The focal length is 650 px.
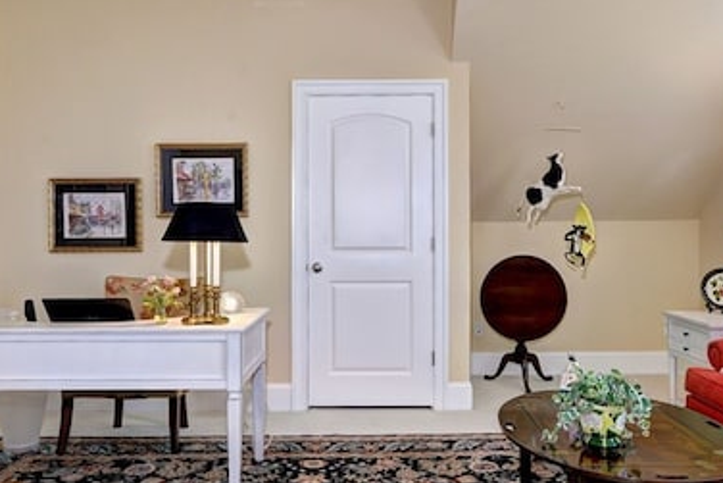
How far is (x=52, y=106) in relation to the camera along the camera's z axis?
4422mm

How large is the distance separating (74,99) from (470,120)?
2.68m

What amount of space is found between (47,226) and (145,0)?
1.62 metres

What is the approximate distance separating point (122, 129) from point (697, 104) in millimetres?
3914

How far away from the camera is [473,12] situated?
160 inches

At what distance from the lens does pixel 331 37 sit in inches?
173

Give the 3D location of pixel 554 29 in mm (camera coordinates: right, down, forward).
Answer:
(1223, -1328, 4143)

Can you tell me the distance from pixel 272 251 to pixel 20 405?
68.0 inches

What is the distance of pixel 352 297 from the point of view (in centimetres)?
436

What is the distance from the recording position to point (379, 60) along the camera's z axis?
4.38 metres

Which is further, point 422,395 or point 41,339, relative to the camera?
point 422,395

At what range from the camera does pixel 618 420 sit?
79.7 inches

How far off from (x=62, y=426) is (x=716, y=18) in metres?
4.53

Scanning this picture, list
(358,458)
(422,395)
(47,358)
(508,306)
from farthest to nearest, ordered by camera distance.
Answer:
1. (508,306)
2. (422,395)
3. (358,458)
4. (47,358)

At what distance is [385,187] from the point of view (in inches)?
172

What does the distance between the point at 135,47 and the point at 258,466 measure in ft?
9.41

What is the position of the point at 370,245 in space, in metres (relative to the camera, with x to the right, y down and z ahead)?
(0.06, 0.03, 4.36)

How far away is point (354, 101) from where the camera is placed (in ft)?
14.3

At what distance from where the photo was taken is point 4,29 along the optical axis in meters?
4.43

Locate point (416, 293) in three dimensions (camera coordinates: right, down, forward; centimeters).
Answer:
(37, 35, 435)

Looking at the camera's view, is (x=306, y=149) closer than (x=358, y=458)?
No

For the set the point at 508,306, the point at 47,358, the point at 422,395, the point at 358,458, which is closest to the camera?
the point at 47,358
